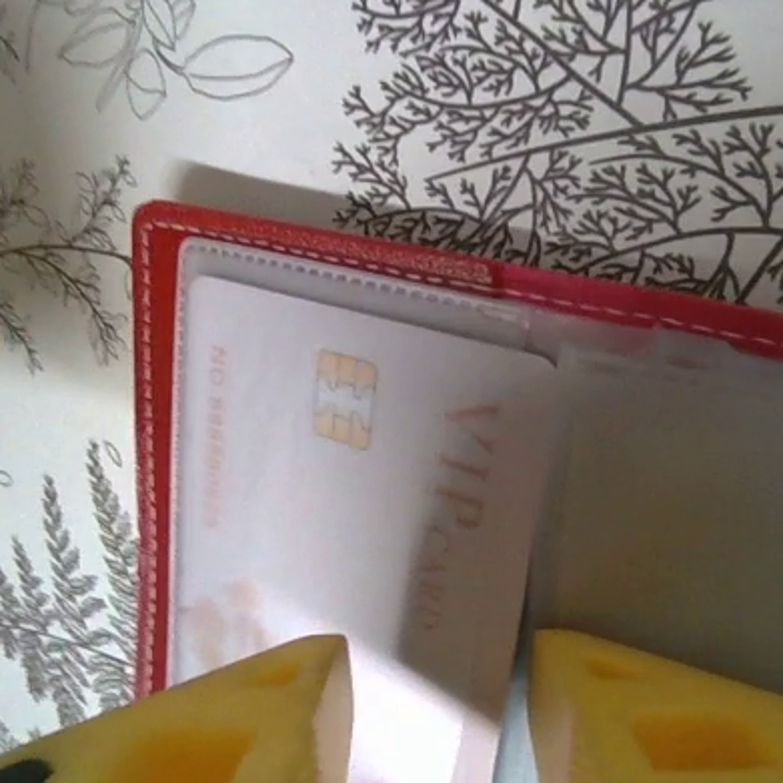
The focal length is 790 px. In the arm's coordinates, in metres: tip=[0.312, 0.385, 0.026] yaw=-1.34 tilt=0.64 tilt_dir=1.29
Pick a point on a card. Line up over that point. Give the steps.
Card: pixel (369, 451)
Where the gripper would land: (464, 651)
Offset right in the picture ≈ -0.013 m
Offset up in the picture ≈ 0.025 m
Picture right, in the arm's axes = (cos(yaw), sin(yaw)) = (cos(-1.34), sin(-1.34)) = (0.229, -0.973)
Picture up, in the arm's axes = (-sin(yaw), cos(yaw)) = (0.973, 0.229)
Move = offset right × picture right + offset up × picture up = -0.013 × (0.229, -0.973) + 0.025 × (0.973, 0.229) = (0.021, 0.018) m
Goal = tip + move = (0.312, 0.385) + (0.021, 0.018) = (0.333, 0.403) m
Distance to move = √(0.021² + 0.018²) = 0.028 m
Lined up before moving (within 0.02 m)? 0.028 ≥ 0.02, so no
